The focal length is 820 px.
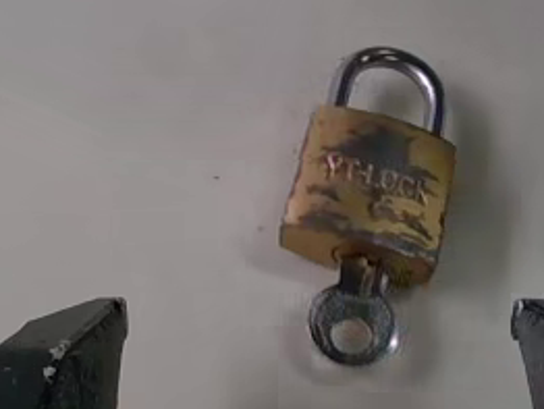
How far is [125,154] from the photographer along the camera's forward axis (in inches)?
5.28

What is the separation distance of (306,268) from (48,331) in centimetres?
4.9

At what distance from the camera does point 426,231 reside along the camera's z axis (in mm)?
121

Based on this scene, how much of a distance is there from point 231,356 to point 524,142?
0.207 feet

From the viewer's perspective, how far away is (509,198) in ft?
0.45

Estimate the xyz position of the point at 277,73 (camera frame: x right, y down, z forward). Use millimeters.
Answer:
(1, -23, 144)

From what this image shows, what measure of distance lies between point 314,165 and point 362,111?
0.01 metres

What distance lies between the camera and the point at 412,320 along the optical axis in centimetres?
12.4

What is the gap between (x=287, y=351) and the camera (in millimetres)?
120

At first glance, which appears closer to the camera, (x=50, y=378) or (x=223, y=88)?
(x=50, y=378)

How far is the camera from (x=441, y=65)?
0.15 metres

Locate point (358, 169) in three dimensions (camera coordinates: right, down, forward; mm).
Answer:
(13, -5, 123)

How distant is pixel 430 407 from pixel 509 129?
5.2 centimetres

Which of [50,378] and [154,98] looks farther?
[154,98]

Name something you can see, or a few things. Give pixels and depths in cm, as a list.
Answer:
- key (356, 322): 12.0 cm

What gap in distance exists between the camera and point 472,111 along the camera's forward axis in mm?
144

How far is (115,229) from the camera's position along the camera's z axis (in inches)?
5.00
